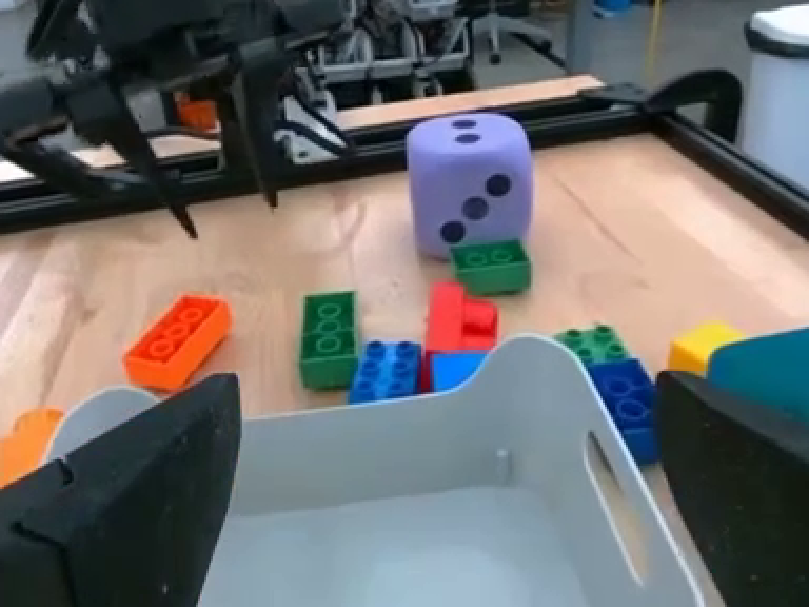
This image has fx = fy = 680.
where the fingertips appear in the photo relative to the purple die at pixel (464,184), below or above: below
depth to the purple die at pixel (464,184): 44.0 cm
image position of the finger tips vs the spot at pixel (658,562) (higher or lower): higher
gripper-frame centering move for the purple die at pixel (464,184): right: 4.4 cm, then down: 4.0 cm
